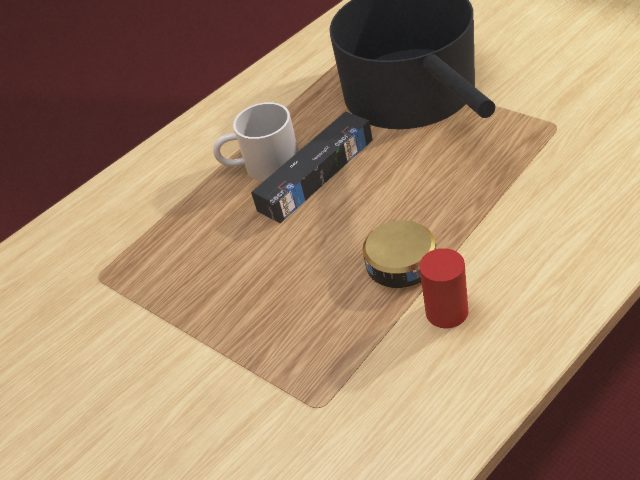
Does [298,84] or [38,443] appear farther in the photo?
[298,84]

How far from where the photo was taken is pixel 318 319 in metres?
0.97

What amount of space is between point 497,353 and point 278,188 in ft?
1.18

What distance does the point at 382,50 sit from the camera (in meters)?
1.30

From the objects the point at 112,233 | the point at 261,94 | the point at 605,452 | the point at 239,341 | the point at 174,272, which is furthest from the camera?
the point at 605,452

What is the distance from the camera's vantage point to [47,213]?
119.2 centimetres

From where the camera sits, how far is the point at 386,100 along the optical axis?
1.15 m

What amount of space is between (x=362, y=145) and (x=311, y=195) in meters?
0.11

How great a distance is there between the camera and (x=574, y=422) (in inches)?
61.60

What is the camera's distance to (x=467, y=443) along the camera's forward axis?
32.61 inches

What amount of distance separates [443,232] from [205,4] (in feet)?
6.95

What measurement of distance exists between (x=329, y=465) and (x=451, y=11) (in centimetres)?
70.2

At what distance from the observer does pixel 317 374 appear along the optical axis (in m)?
0.92

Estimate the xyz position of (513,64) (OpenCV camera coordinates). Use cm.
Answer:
(28.6, -25.9, 124.6)

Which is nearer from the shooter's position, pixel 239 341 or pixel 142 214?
pixel 239 341

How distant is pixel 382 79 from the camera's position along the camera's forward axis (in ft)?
3.70

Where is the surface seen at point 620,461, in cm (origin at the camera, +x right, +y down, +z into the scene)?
(53.3, 39.3, 149.6)
